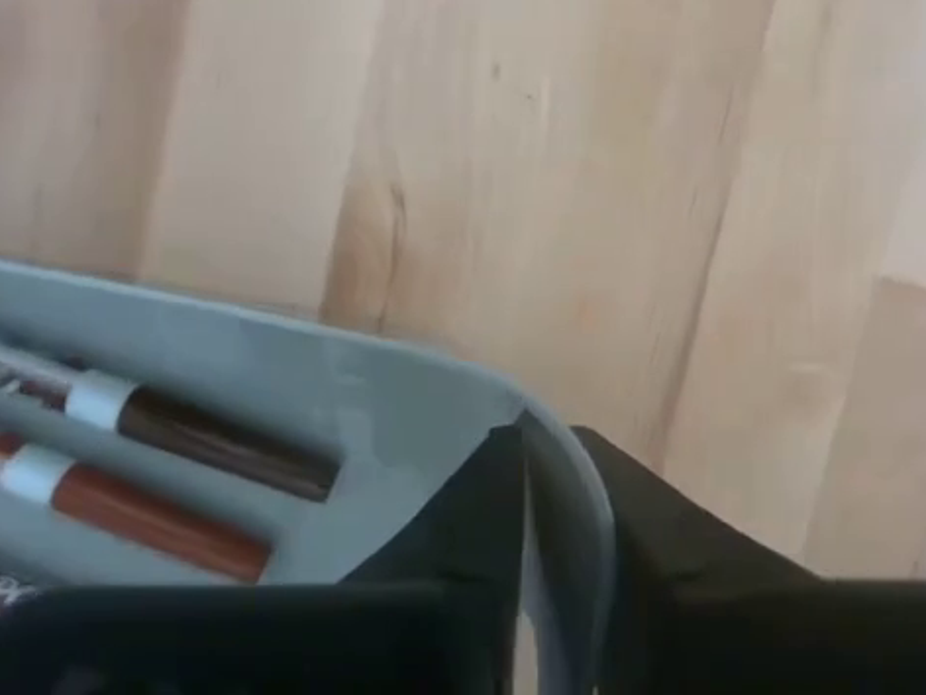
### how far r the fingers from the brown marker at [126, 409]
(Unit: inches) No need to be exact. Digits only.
4

